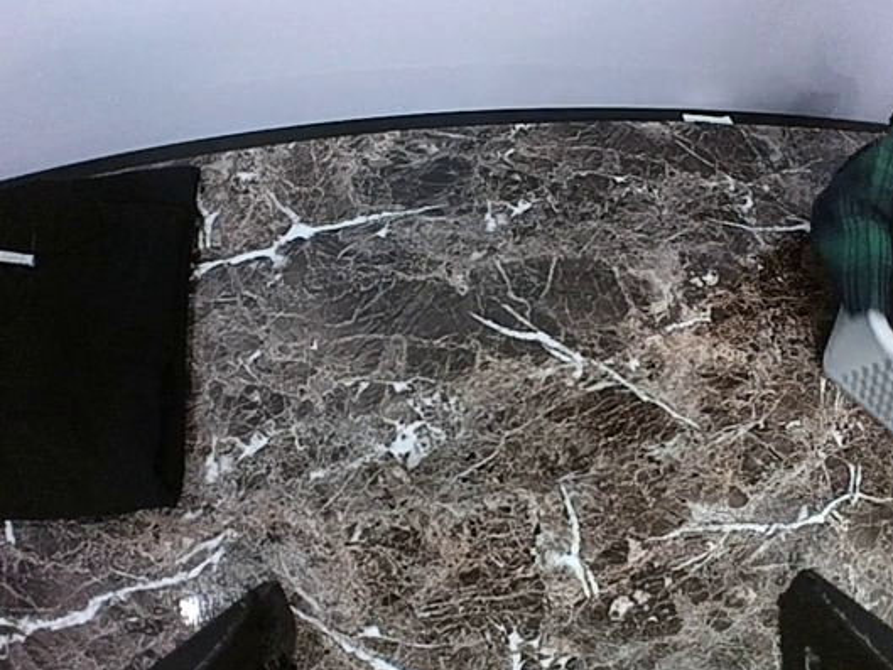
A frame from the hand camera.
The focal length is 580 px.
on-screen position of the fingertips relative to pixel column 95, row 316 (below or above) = Below.
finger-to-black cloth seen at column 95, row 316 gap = 13.2 inches.
